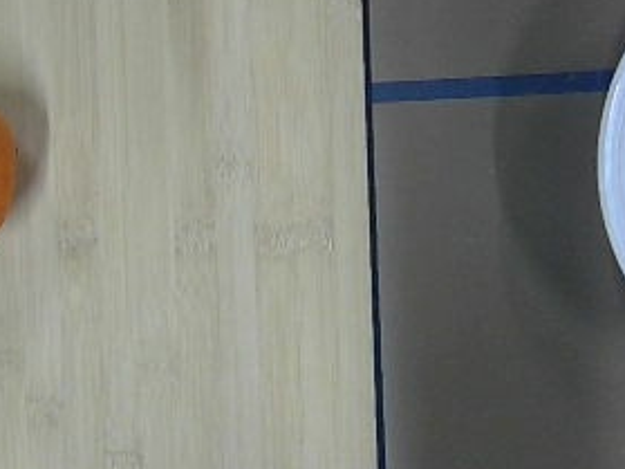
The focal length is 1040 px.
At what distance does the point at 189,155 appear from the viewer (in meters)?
0.500

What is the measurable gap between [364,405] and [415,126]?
0.451 ft

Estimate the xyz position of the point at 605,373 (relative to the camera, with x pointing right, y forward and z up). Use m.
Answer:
(0.143, 0.522, -0.067)

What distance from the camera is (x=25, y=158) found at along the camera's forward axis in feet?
1.645

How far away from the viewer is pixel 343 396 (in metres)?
0.516

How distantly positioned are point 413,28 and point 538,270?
133 millimetres

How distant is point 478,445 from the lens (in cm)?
52.8

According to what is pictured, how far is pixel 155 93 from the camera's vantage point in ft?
1.627

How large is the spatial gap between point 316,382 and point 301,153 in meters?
0.112

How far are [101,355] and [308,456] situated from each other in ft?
0.368

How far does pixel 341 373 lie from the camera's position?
1.688 ft

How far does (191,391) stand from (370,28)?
0.197 metres

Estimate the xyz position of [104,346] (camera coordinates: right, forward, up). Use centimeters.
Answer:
(-10.2, 51.3, -5.5)

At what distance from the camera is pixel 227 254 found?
1.661ft

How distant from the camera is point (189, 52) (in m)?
0.493

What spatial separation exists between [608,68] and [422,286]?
138 mm

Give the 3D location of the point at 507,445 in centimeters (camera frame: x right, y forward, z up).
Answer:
(9.6, 52.8, -10.3)

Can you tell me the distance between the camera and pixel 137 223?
19.86 inches
